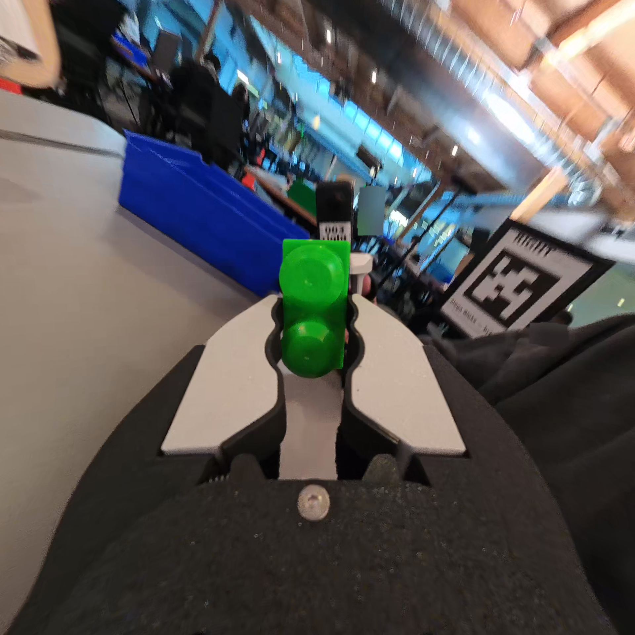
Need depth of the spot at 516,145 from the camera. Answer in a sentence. The depth is 3.46 m.
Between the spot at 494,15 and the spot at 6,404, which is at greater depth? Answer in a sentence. It would be the spot at 494,15.
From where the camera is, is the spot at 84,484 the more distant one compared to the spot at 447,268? no
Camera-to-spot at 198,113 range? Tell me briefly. Close to 2.68 m.
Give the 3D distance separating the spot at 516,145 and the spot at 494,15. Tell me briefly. 1.36 m or so.
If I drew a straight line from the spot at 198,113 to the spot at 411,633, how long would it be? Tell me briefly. Roughly 3.58 m in a straight line.
